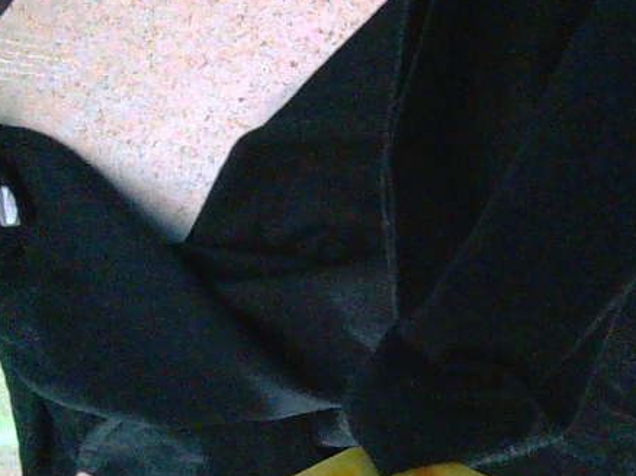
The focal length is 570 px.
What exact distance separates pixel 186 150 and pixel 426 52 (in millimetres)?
181

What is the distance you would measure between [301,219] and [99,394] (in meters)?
0.163

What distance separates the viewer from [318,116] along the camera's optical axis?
0.843ft

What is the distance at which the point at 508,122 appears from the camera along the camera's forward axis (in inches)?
7.11

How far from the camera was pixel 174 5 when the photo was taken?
1.108 ft

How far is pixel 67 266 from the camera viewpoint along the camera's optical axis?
0.366m

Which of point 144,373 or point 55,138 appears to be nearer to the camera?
point 144,373

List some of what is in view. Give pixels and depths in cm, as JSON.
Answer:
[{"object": "white label", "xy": [6, 202], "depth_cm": 42.8}]

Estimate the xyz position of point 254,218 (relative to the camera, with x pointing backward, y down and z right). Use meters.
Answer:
(-0.287, -0.009, -0.031)

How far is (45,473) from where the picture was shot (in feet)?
1.544

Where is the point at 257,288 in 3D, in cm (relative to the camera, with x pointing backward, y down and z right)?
(-27.6, 2.4, -2.8)

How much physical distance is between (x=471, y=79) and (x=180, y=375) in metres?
0.206

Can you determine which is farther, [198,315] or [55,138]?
[55,138]

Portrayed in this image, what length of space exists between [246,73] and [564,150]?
0.202 metres

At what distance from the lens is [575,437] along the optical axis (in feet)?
0.594

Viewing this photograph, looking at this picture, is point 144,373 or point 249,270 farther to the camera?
point 144,373

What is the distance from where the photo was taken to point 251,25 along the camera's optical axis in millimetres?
293

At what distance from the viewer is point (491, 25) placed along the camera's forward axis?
18.0 cm
